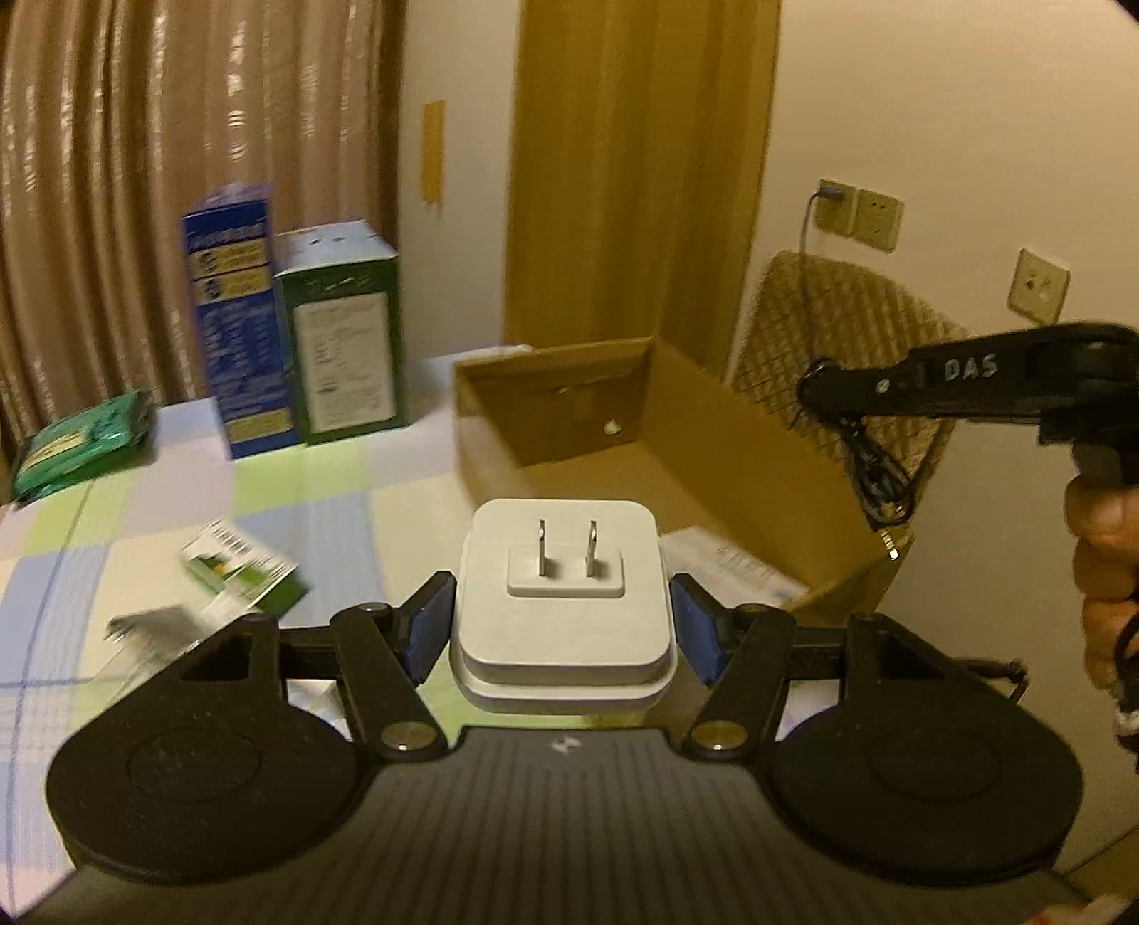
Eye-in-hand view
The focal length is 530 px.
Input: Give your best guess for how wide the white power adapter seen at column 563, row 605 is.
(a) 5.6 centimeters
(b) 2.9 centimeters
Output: a
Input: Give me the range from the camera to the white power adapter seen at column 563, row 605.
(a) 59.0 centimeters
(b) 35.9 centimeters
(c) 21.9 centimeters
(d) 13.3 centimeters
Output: d
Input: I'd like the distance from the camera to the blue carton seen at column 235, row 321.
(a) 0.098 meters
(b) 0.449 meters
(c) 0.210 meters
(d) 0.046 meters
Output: b
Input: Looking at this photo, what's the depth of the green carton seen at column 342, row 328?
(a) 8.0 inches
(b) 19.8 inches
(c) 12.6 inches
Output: b
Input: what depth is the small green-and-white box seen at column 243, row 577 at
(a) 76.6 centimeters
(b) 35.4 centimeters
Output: b
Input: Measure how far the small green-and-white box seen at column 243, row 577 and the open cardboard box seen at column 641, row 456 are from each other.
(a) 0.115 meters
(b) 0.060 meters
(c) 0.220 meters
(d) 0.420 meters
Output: d
